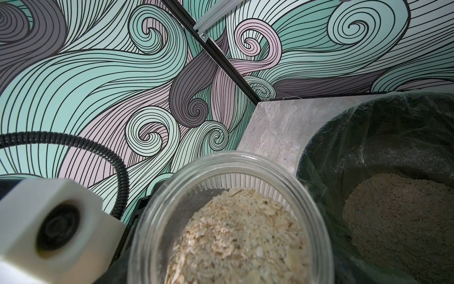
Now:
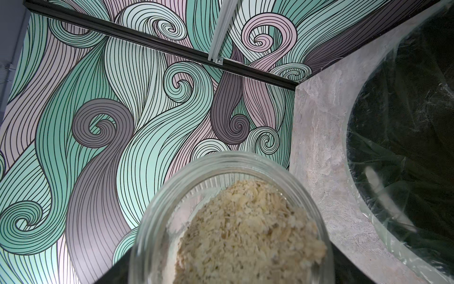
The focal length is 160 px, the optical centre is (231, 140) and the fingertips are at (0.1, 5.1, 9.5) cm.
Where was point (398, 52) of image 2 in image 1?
[355, 111]
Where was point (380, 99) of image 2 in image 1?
[331, 138]
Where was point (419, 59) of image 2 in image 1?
[361, 123]
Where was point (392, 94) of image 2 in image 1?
[338, 139]
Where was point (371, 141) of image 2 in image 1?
[314, 167]
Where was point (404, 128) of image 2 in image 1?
[331, 167]
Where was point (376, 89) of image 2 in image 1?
[332, 130]
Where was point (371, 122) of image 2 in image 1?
[319, 153]
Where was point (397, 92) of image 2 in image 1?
[341, 139]
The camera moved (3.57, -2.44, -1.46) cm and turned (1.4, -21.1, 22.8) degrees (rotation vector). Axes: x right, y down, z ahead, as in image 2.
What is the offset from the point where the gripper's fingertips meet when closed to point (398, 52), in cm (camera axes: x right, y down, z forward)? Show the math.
In image 1: (355, 111)
Lens distortion: small
Without the rotation = (355, 111) rotated by (-1.4, 21.1, -22.8) degrees = (454, 20)
Disparity in x = 454 - 398 = 56 px
Pixels from centre = 454 - 231 = 223 px
Depth = (focal length * move right - pixels from centre * move ahead) / disparity = (160 * 3.57 - 223 * (-1.46)) / 56 = (571.2 - (-325.58)) / 56 = 896.78 / 56 = 16.0 cm
Right of the camera ~ 16.8 cm
Down from the camera ~ -8.2 cm
From the fingertips = (right, down, depth) - fingertips = (16.8, -8.2, 16.0) - (0.1, 5.1, 9.5) = (16.7, -13.3, 6.5) cm
Between the fingers? no
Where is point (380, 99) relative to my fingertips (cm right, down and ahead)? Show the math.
In image 1: (331, 138)
Lens distortion: small
Without the rotation = (331, 138) rotated by (-1.4, 21.1, -22.8) degrees = (428, 73)
Disparity in x = 428 - 380 = 48 px
Pixels from centre = 428 - 231 = 197 px
Depth = (focal length * move right - pixels from centre * move ahead) / disparity = (160 * 3.57 - 197 * (-1.46)) / 48 = (571.2 - (-287.62)) / 48 = 858.82 / 48 = 17.9 cm
Right of the camera ~ 16.8 cm
Down from the camera ~ -4.3 cm
From the fingertips = (right, down, depth) - fingertips = (16.8, -4.3, 17.9) - (0.1, 5.1, 9.5) = (16.7, -9.4, 8.4) cm
Between the fingers? no
